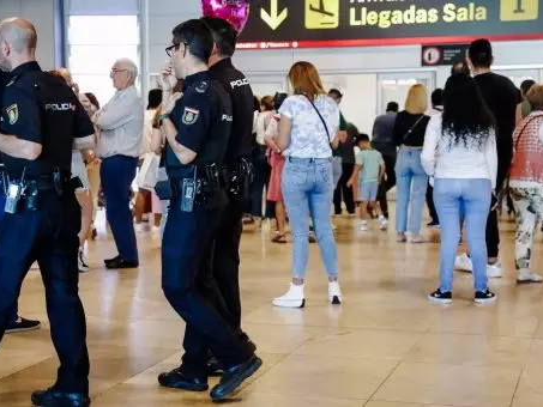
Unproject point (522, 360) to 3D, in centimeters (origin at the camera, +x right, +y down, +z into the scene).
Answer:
(126, 79, 487)

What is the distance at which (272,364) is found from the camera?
4.77 m

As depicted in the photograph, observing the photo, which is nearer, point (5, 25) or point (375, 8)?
point (5, 25)

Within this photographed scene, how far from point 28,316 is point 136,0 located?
12.5m

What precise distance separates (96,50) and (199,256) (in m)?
14.7

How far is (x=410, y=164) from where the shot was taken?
383 inches

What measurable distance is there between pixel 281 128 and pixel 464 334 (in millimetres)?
1700

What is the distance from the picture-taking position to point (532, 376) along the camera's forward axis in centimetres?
456

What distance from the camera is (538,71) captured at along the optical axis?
16.1 metres

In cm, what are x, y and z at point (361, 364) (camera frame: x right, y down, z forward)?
(45, 80, 478)

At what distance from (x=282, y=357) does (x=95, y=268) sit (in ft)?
11.3

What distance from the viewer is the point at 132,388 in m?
4.32

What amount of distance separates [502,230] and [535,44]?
5525mm

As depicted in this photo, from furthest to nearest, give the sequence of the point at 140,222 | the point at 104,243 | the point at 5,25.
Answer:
1. the point at 140,222
2. the point at 104,243
3. the point at 5,25

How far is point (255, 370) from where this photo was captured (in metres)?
4.15

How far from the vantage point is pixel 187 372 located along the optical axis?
14.2 feet

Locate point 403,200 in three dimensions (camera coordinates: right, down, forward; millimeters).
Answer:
(1364, -31, 9958)

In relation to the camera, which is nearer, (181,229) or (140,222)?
(181,229)

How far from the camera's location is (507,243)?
9960mm

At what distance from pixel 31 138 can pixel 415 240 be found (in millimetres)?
6675

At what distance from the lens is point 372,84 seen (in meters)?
16.9

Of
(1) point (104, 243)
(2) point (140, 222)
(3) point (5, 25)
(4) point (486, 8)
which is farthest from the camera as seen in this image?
(4) point (486, 8)

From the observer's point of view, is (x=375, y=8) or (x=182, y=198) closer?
(x=182, y=198)
